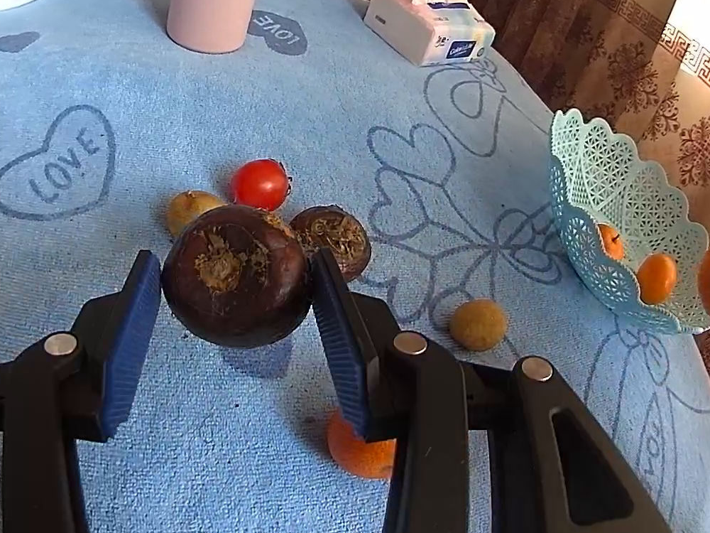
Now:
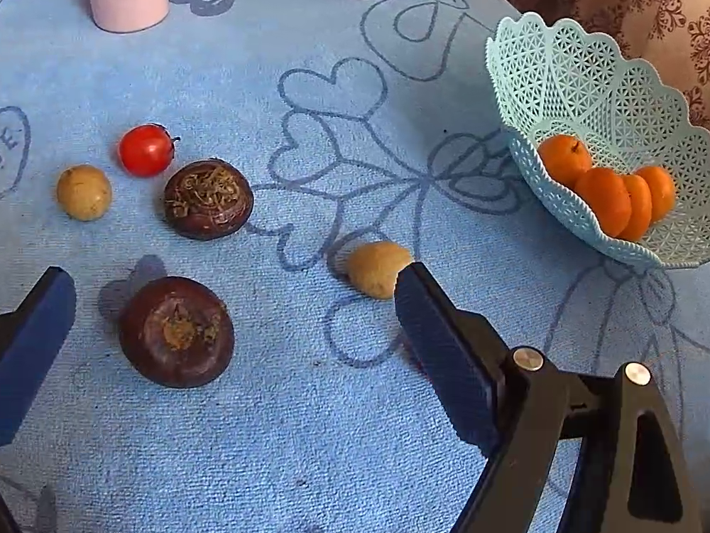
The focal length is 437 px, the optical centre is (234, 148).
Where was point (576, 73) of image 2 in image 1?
[599, 167]
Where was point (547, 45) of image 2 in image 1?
[580, 139]
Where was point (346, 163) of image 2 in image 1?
[433, 225]
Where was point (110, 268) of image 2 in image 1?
hidden
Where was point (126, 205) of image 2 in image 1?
hidden
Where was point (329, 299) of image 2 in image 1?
hidden
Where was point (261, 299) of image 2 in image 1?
hidden
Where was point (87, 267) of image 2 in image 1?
hidden
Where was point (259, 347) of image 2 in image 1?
hidden
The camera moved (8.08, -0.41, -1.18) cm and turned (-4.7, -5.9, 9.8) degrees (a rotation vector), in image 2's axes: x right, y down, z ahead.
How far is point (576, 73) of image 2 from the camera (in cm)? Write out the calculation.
In image 1: (599, 167)
Lens distortion: too large to triangulate
Depth ≈ 26.2 cm
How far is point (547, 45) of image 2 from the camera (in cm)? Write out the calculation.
In image 1: (580, 139)
Lens distortion: too large to triangulate
Depth ≈ 26.2 cm
